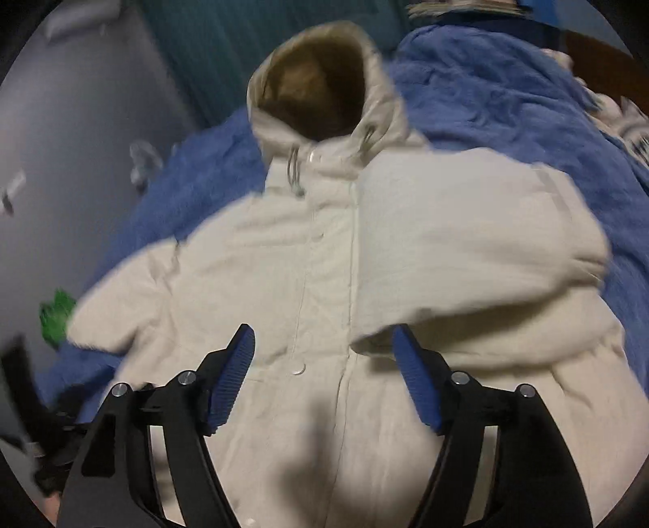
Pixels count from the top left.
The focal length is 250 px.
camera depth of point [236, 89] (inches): 68
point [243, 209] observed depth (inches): 14
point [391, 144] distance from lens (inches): 11
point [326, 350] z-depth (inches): 8
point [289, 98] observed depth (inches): 13
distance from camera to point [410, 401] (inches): 6
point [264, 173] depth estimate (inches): 18
